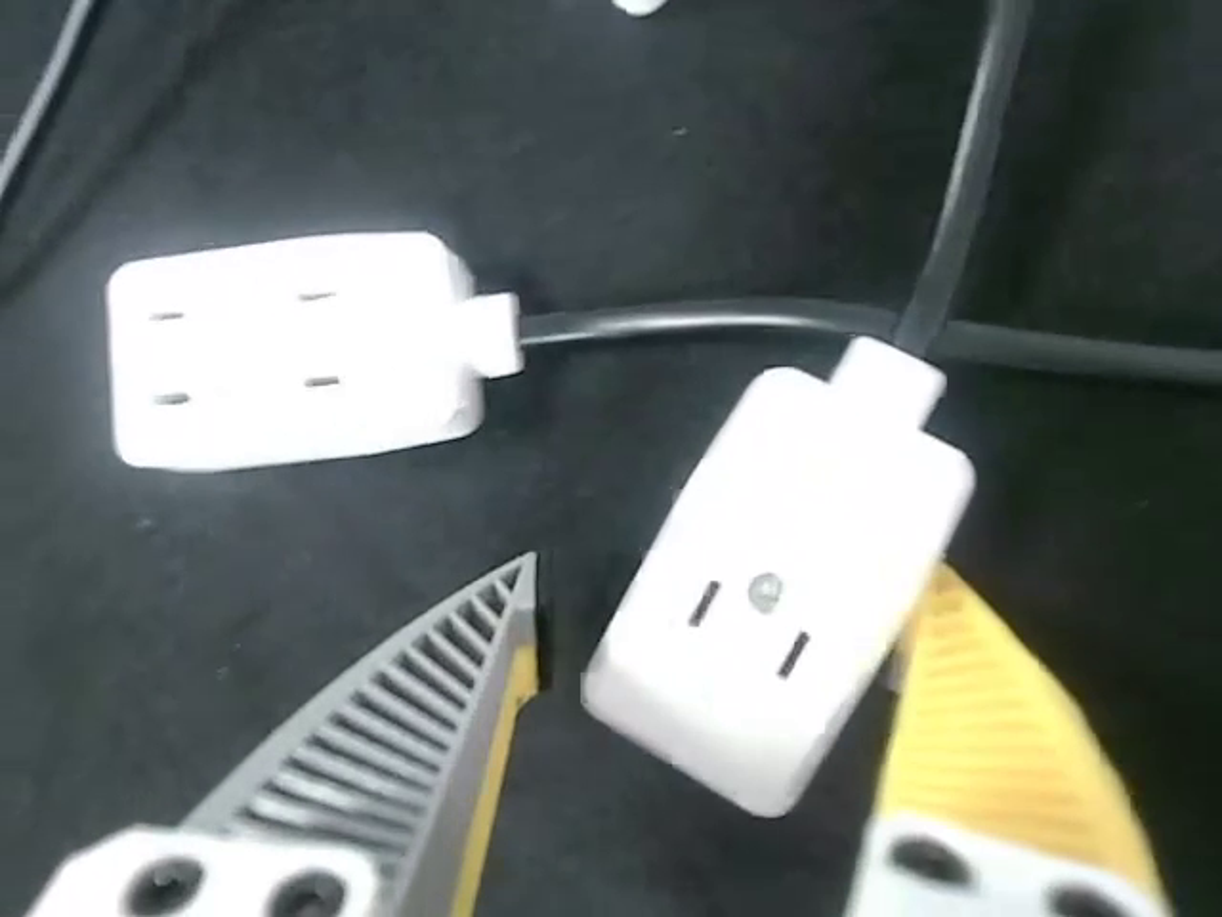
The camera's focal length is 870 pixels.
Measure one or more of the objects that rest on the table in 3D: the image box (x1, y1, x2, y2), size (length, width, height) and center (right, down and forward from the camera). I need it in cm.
white power outlet: [107, 233, 521, 472]; [5.3, 2.9, 2.2]; [-4.0, -1.4, 12.3] cm

